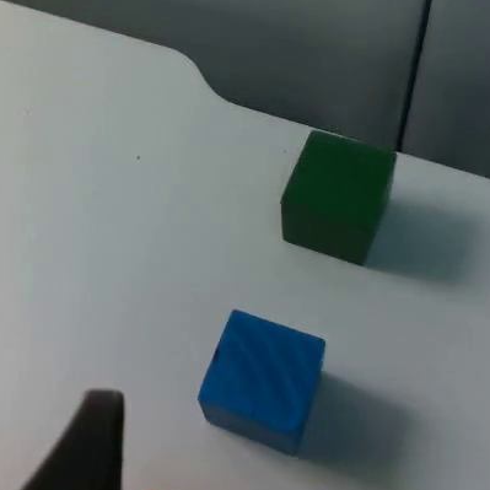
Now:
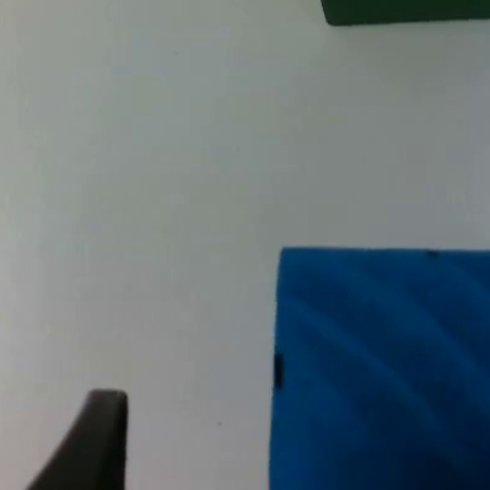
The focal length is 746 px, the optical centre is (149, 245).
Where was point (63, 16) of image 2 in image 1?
[167, 187]
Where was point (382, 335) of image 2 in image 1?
[261, 350]
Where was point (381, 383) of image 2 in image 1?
[254, 366]
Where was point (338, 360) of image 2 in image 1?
[242, 354]
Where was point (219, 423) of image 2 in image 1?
[176, 393]
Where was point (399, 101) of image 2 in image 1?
[306, 281]
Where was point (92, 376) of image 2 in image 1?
[122, 354]
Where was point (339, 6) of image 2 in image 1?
[293, 231]
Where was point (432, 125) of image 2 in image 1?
[316, 296]
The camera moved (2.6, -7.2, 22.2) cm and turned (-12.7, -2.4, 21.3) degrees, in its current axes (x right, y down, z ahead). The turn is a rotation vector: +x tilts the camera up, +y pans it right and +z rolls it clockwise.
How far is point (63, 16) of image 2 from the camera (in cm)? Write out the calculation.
In image 1: (167, 187)
Lens distortion: small
Without the rotation = (167, 187) rotated by (12.7, 2.4, -21.3) degrees = (144, 10)
Shift in x = 144 - 63 = 81 px
Pixels from centre = 144 - 149 = -5 px
Depth = (focal length × move right - pixels from centre × move ahead) / shift = (746 × 2.6 - (-5) × 22.2) / 81 = (1939.6 - (-111)) / 81 = 2050.6 / 81 = 25.3 cm
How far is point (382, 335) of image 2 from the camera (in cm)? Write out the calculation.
In image 1: (261, 350)
Lens distortion: small
Without the rotation = (261, 350) rotated by (12.7, 2.4, -21.3) degrees = (293, 134)
Shift in y = 134 - 335 = -201 px
Pixels from centre = 134 - 245 = -111 px
Depth = (focal length × move down - pixels from centre × move ahead) / shift = (746 × (-7.2) - (-111) × 22.2) / (-201) = (-5371.2 - (-2464.2)) / (-201) = -2907 / (-201) = 14.5 cm
